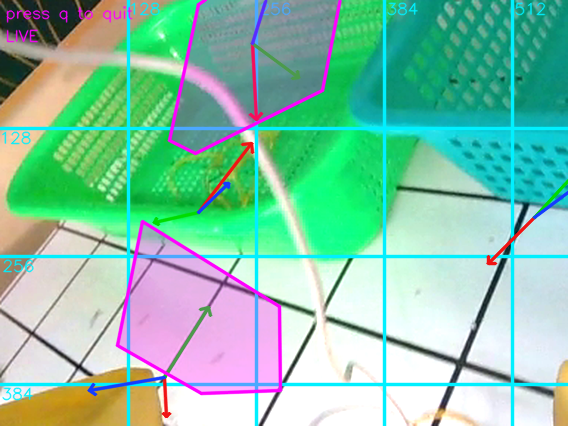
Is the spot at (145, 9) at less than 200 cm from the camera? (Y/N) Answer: Y
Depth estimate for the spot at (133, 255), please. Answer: I'd say 53.1 cm.
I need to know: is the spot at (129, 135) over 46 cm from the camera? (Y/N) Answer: Y
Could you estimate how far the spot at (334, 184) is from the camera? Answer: It's 30.5 cm away.
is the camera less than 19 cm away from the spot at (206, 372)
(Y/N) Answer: N
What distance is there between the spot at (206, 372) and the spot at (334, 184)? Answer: Around 16.5 cm.
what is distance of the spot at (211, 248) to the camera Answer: Close to 46.8 cm.
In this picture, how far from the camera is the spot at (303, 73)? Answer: Roughly 53.8 cm.
